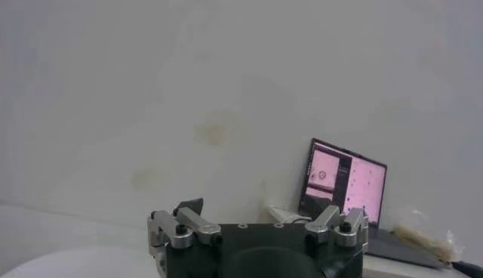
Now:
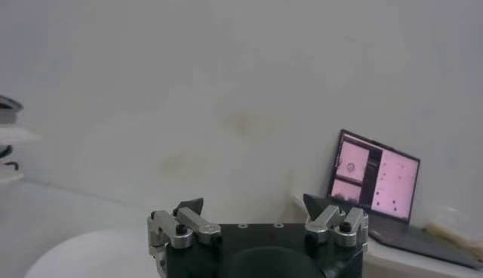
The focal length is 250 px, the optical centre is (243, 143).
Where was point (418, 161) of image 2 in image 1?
[385, 167]
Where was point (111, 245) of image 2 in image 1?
[73, 265]
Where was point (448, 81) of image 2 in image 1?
[410, 92]
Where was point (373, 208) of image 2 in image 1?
[344, 213]
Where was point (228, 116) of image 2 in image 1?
[200, 127]
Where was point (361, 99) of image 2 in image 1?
[330, 108]
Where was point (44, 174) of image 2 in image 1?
[1, 191]
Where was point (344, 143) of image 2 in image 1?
[315, 151]
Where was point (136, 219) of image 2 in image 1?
[104, 235]
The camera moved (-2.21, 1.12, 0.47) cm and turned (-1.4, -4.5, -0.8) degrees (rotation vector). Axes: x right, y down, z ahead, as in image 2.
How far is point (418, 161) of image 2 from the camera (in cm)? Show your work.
Same point in image 1: (385, 167)
Lens distortion: small
Without the rotation = (385, 167) rotated by (1.4, 4.5, 0.8) degrees = (412, 164)
Parallax in x = 412 − 418 = -6 px, too small to triangulate
Estimated depth ≈ 88.5 cm
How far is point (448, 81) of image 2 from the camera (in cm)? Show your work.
Same point in image 1: (410, 92)
Lens distortion: small
Without the rotation = (410, 92) rotated by (1.4, 4.5, 0.8) degrees = (442, 85)
Parallax in x = 442 − 448 = -6 px, too small to triangulate
Estimated depth ≈ 89.8 cm
